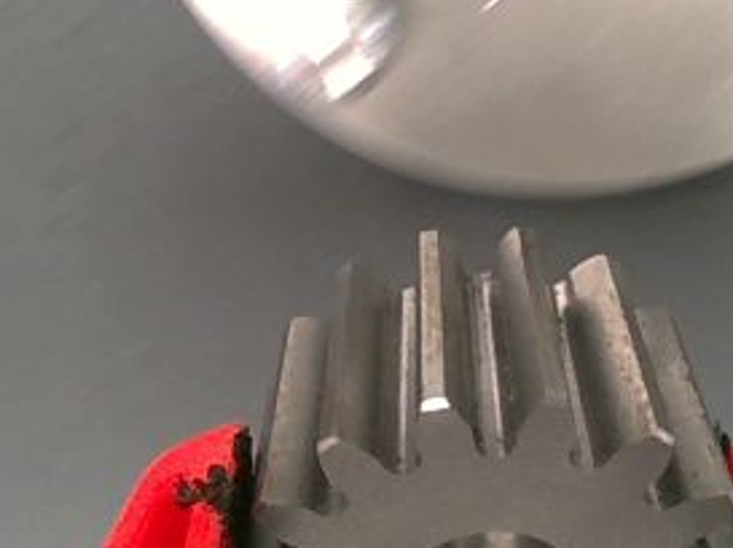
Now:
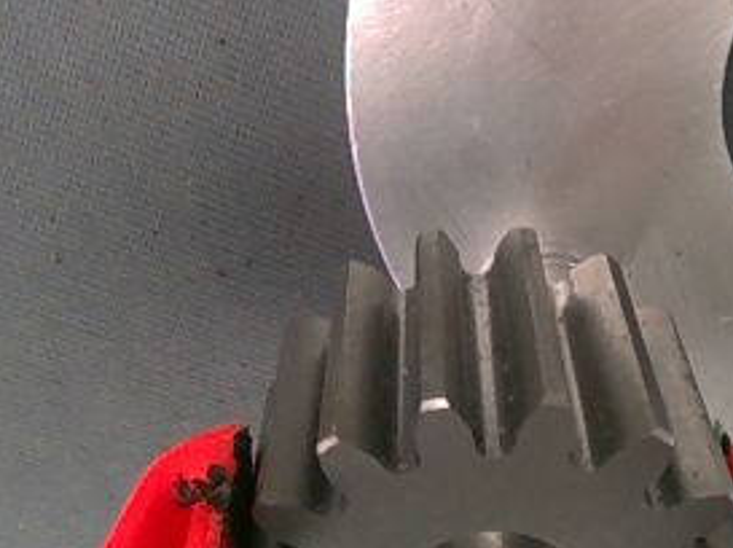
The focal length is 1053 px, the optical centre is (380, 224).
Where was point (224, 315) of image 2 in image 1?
[91, 64]
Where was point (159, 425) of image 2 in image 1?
[57, 185]
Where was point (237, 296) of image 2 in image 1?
[99, 43]
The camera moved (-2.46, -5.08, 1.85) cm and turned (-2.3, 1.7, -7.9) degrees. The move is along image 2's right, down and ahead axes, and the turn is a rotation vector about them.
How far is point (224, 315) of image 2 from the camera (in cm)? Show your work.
Match in image 1: (91, 64)
Lens distortion: small
Without the rotation = (91, 64) rotated by (2.3, -1.7, 7.9) degrees = (83, -22)
Parallax in y = -22 - 315 = -337 px
Pixels from centre = -22 - 224 = -246 px
Depth = (focal length * move down - pixels from centre * move ahead) / parallax = (1053 * (-5.08) - (-246) * 1.85) / (-337) = (-5349.24 - (-455.1)) / (-337) = -4894.14 / (-337) = 14.5 cm
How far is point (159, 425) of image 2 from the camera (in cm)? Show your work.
Match in image 1: (57, 185)
Lens distortion: small
Without the rotation = (57, 185) rotated by (2.3, -1.7, 7.9) degrees = (33, 95)
Parallax in y = 95 - 425 = -330 px
Pixels from centre = 95 - 224 = -129 px
Depth = (focal length * move down - pixels from centre * move ahead) / parallax = (1053 * (-5.08) - (-129) * 1.85) / (-330) = (-5349.24 - (-238.65)) / (-330) = -5110.59 / (-330) = 15.5 cm
